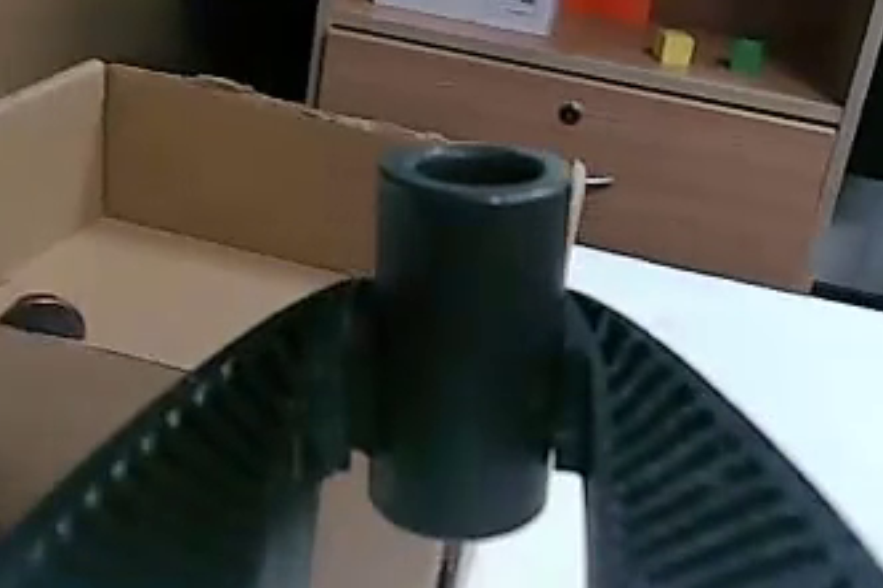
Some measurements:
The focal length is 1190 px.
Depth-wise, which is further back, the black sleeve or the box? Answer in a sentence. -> I think the box.
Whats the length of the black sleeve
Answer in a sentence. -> That's around 1.6 inches.
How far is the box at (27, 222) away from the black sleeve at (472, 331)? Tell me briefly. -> Looks like 10.0 inches.
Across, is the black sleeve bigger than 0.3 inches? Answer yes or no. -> Yes
